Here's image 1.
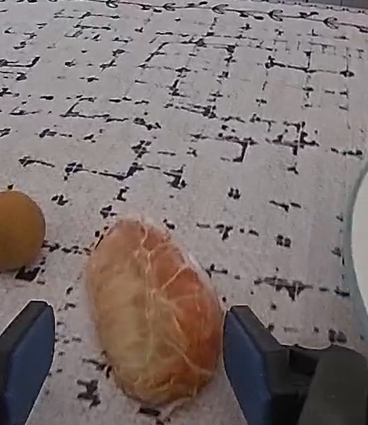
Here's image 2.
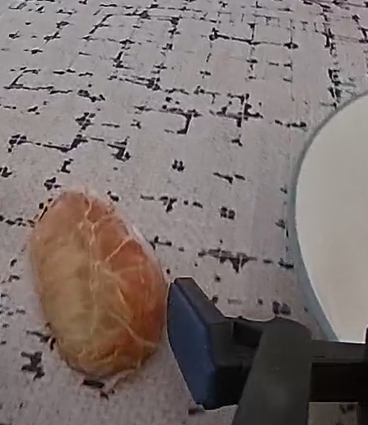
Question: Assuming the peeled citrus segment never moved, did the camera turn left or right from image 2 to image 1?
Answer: Left

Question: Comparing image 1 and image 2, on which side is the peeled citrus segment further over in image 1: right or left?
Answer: Right

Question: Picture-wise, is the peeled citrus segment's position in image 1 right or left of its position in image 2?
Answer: Right

